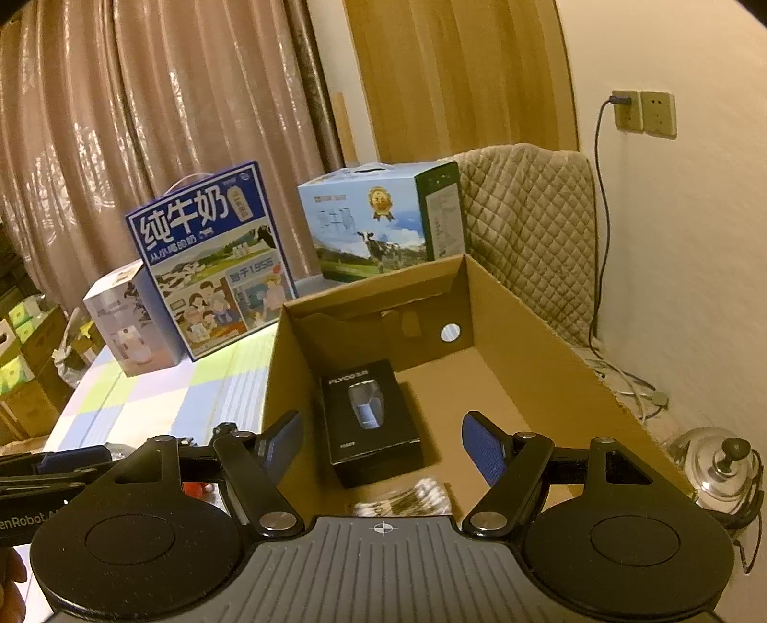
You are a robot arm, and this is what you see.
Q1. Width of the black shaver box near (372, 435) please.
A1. 80 millimetres.

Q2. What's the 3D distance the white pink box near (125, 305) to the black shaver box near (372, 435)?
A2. 478 millimetres.

